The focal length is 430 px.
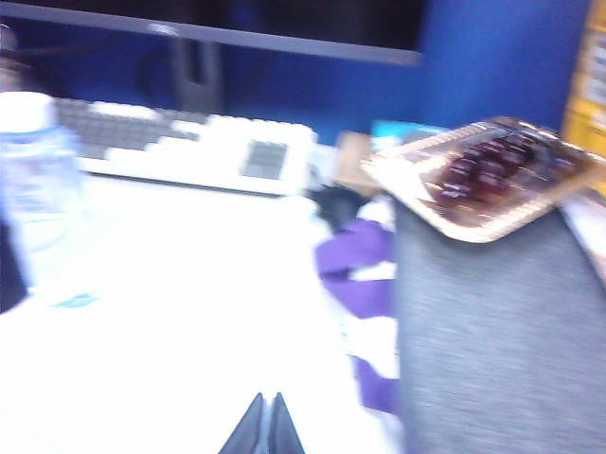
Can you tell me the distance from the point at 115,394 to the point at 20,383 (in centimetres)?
6.9

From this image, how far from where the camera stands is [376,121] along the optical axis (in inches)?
26.57

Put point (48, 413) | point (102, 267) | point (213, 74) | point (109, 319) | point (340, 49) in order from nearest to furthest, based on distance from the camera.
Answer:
point (48, 413), point (109, 319), point (102, 267), point (340, 49), point (213, 74)

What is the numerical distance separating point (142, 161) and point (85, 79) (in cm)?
28.0

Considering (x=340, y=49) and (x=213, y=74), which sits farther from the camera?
(x=213, y=74)

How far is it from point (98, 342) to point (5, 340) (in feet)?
0.23

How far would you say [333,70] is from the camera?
2.105ft

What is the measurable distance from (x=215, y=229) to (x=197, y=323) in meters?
0.14

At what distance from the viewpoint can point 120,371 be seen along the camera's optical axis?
0.32 meters

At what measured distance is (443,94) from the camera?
0.63 metres

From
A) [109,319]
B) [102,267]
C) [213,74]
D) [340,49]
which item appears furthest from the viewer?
[213,74]

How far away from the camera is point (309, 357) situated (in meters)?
0.35

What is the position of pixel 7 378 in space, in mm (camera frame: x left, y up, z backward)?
(215, -110, -307)

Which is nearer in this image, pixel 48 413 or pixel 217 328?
pixel 48 413

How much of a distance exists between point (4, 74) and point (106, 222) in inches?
14.25

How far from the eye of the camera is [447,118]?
2.136ft

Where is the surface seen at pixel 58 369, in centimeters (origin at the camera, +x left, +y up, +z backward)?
(18.4, -10.6, -31.9)

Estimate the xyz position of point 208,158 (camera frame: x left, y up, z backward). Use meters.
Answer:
(0.129, 0.087, -0.557)

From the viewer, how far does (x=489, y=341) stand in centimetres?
28.9

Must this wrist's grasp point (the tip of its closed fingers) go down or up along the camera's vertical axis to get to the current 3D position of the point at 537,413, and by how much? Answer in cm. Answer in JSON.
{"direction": "down", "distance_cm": 7.0}

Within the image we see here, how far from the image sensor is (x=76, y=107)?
614 mm

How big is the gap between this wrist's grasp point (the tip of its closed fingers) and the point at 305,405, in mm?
235

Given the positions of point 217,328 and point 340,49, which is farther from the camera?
point 340,49

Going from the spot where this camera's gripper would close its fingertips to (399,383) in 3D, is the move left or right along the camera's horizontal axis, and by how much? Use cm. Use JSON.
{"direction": "right", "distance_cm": 6.4}

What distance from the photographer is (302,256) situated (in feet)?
1.50

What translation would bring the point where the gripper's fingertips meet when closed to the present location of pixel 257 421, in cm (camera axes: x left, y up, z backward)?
(0.1, -0.1, 1.2)

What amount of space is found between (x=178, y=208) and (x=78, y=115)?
0.740ft
